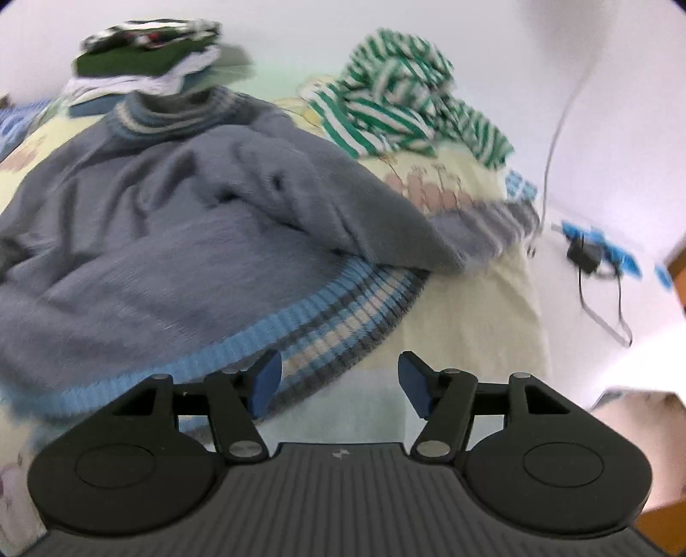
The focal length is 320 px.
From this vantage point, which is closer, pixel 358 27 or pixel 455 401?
pixel 455 401

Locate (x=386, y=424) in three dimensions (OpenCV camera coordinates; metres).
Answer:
(0.021, 0.070, 0.143)

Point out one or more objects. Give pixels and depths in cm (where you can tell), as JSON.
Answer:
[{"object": "striped hem", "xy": [326, 330]}, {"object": "grey-blue sweater", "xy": [180, 223], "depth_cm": 18.5}, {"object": "crumpled green-striped garment", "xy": [403, 99]}]

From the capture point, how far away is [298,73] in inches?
15.89

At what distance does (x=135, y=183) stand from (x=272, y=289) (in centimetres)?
15.3

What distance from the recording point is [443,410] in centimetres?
7.2

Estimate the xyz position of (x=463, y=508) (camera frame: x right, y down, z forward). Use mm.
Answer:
(20, 38, 40)

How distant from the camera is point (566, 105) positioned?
39.8 cm

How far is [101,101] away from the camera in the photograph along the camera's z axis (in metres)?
0.259

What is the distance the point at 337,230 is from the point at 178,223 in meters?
0.105

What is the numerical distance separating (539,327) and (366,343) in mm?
130

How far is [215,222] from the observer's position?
184 millimetres

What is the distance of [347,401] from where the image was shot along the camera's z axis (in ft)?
0.482

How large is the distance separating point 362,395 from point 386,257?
0.079m

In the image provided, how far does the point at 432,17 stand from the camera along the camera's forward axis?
0.344 m

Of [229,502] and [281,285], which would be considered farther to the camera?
[281,285]

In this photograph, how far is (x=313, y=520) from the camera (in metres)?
0.039

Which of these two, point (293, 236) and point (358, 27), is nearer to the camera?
point (293, 236)
